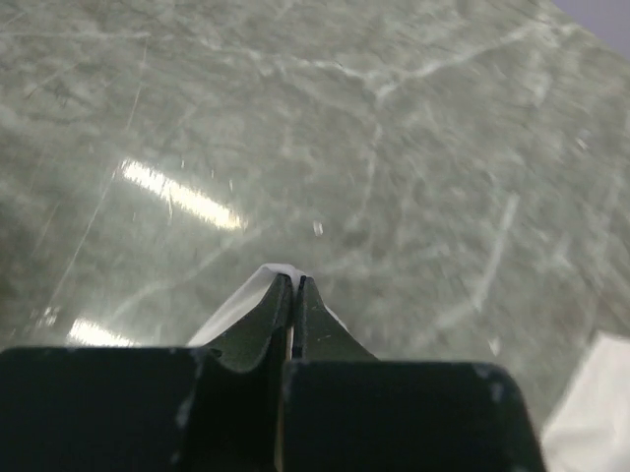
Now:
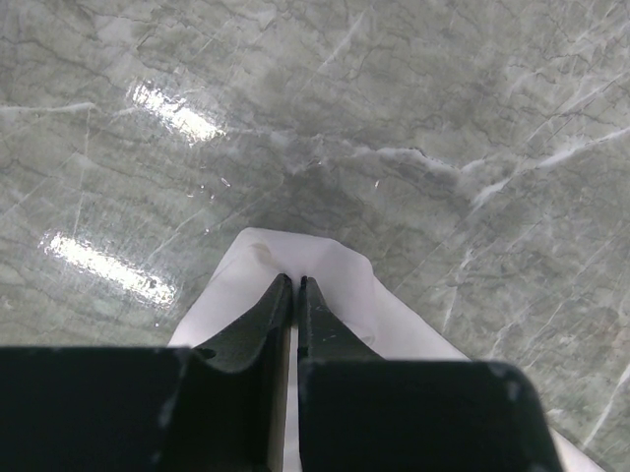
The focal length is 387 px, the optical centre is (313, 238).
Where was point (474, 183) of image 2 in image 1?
[376, 84]
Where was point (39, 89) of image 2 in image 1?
[120, 25]
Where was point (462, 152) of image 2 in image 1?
[365, 66]
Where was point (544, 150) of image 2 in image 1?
[417, 66]
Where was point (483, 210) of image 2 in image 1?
[384, 101]
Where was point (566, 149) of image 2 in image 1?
[430, 66]
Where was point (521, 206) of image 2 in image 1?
[408, 100]
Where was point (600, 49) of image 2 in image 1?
[439, 11]
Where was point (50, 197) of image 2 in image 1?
[122, 84]
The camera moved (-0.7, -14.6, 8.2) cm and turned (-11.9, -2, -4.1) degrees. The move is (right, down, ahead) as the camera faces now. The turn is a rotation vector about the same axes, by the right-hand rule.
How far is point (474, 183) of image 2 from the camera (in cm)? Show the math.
Match in image 1: (376, 84)
Lens distortion: small
Without the rotation = (376, 84) rotated by (11.9, 2, 4.1) degrees = (413, -14)
Disparity in y = -14 - 183 = -197 px
Pixels from centre = -14 - 238 = -252 px
Depth = (focal length × move down - pixels from centre × move ahead) / disparity = (387 × (-14.6) - (-252) × 8.2) / (-197) = (-5650.2 - (-2066.4)) / (-197) = -3583.8 / (-197) = 18.2 cm
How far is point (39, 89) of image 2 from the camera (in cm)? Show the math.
Match in image 1: (120, 25)
Lens distortion: small
Without the rotation = (120, 25) rotated by (11.9, 2, 4.1) degrees = (129, -106)
Disparity in y = -106 - 89 = -195 px
Pixels from centre = -106 - 238 = -344 px
Depth = (focal length × move down - pixels from centre × move ahead) / disparity = (387 × (-14.6) - (-344) × 8.2) / (-195) = (-5650.2 - (-2820.8)) / (-195) = -2829.4 / (-195) = 14.5 cm
